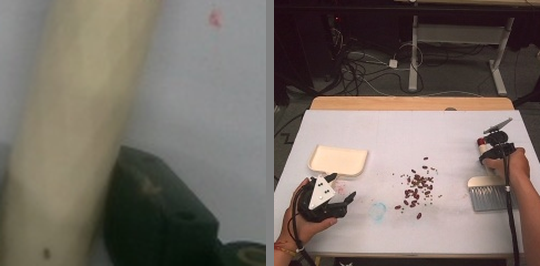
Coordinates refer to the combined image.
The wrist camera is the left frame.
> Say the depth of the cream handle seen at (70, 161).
8.3 cm
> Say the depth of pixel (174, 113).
12.1 cm
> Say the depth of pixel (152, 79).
12.0 cm
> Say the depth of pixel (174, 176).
8.7 cm
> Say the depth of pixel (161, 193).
8.0 cm
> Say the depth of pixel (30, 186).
8.2 cm
